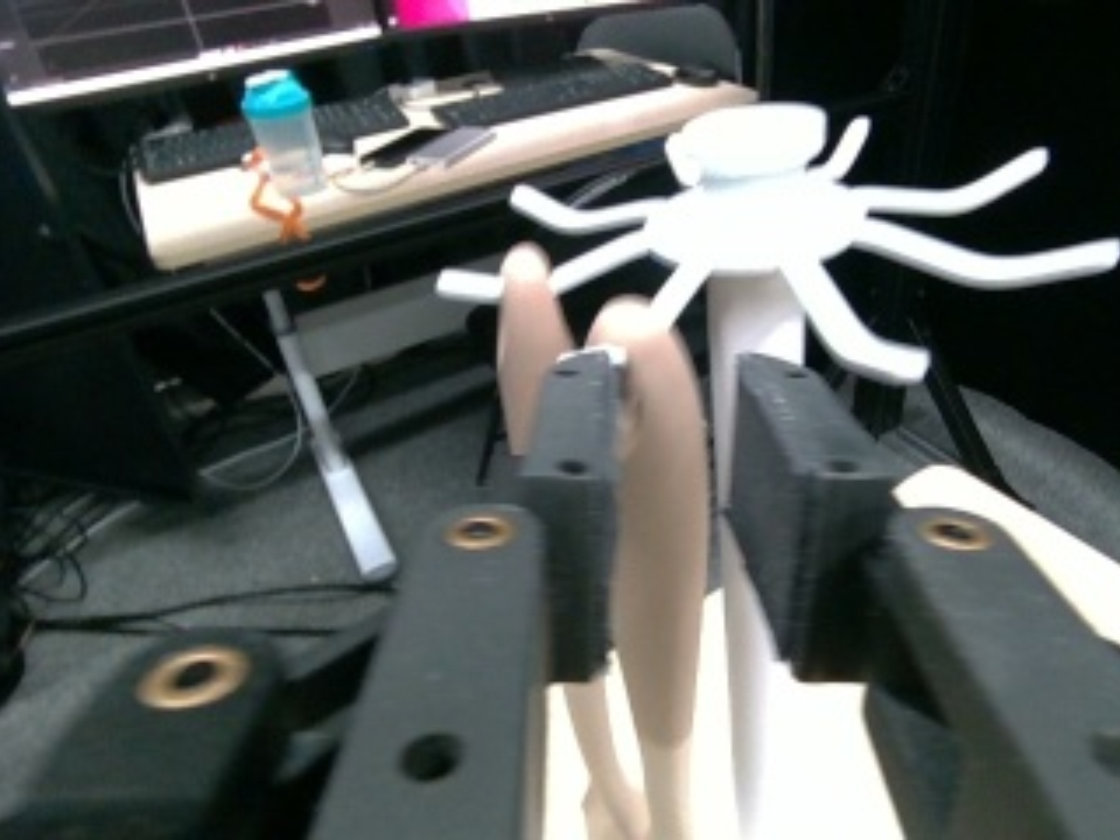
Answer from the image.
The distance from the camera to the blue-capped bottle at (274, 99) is 102.3 centimeters.
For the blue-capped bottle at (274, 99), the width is 8.0 centimeters.
